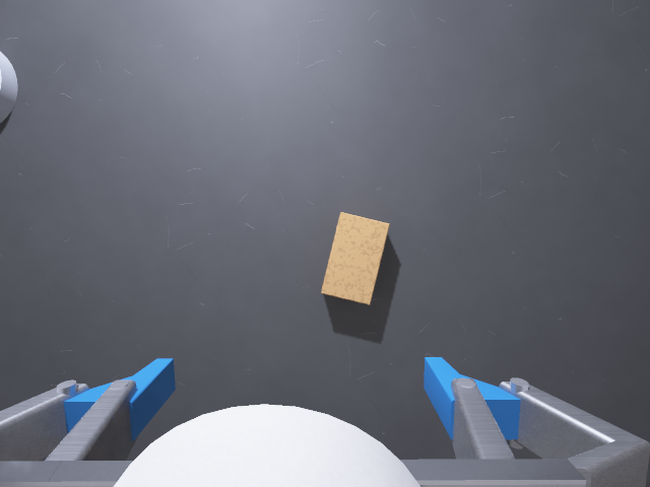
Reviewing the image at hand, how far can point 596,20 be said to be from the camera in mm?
336

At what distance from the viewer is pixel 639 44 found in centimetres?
33.6

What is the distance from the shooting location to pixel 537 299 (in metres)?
0.339

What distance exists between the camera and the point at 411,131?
0.338 meters

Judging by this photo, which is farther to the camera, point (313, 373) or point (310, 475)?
point (313, 373)

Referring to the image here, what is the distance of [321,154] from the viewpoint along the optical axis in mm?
338

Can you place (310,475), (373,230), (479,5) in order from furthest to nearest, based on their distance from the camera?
(479,5)
(373,230)
(310,475)

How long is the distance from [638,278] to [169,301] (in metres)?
0.468

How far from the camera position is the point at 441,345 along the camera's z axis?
340 mm

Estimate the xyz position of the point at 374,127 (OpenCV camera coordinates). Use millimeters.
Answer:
(49, -115, 338)

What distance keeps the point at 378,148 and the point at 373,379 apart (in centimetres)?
23.1

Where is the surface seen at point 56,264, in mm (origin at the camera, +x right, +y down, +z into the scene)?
(-268, 21, 340)

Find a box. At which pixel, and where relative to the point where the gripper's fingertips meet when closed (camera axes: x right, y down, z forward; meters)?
(354, 258), offset (0.036, -0.033, 0.188)

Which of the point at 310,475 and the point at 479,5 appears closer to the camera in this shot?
the point at 310,475

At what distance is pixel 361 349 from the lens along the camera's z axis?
1.115 ft

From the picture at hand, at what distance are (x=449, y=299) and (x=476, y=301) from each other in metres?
0.027

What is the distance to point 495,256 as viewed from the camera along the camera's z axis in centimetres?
33.9

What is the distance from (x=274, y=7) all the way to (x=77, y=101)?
0.217 m
